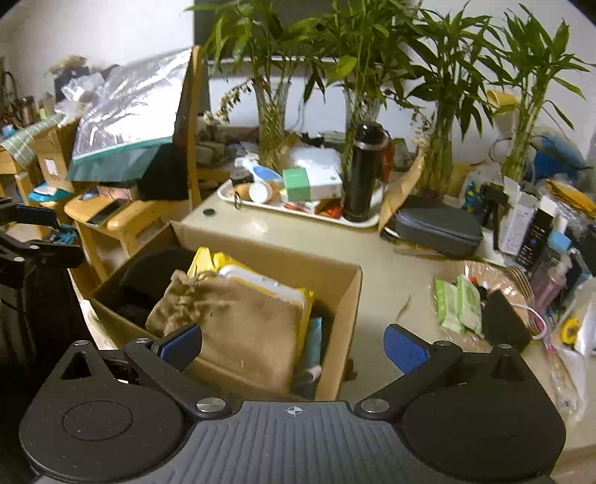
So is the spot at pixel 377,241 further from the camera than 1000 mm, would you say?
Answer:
Nope
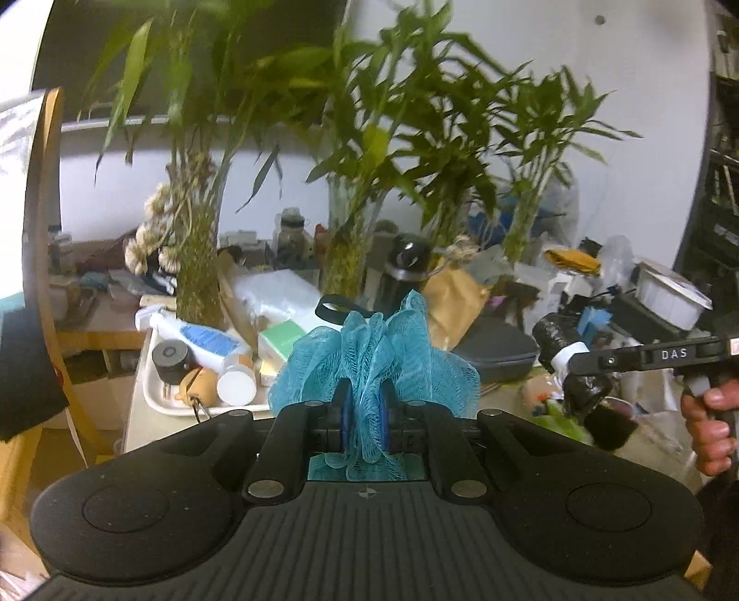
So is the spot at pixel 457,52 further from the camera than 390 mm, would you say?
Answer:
Yep
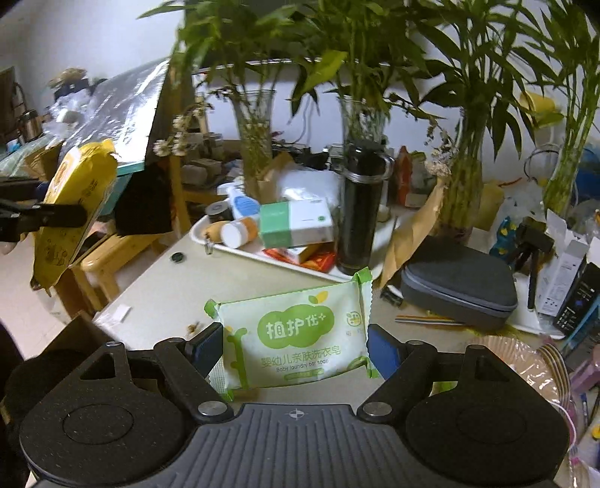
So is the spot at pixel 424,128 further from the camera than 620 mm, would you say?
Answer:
Yep
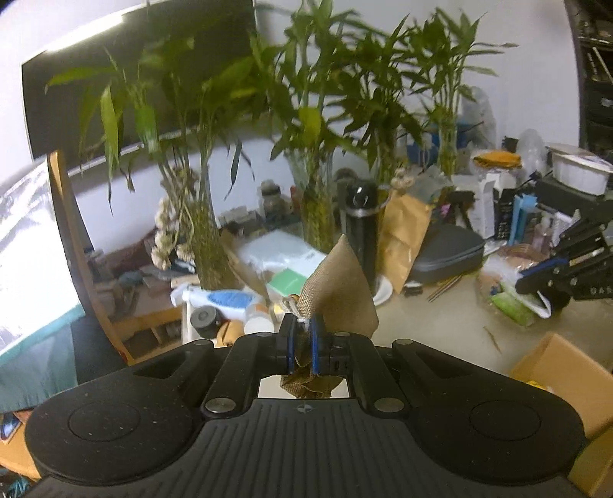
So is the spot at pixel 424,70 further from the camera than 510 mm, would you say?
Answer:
Yep
